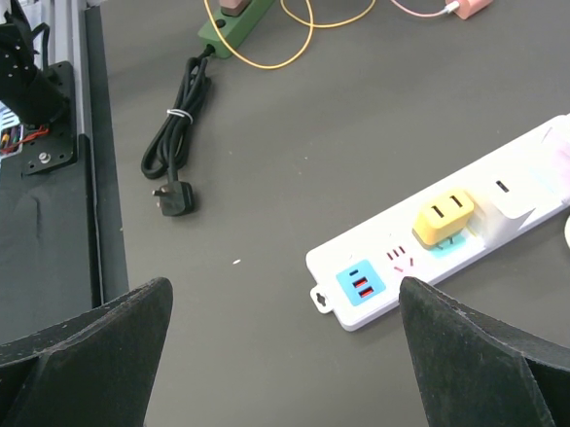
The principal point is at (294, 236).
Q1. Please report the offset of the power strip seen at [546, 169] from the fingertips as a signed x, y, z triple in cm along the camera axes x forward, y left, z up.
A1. (19.0, -23.0, 8.0)

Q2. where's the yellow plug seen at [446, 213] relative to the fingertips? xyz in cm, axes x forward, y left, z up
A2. (15.6, -12.6, 3.9)

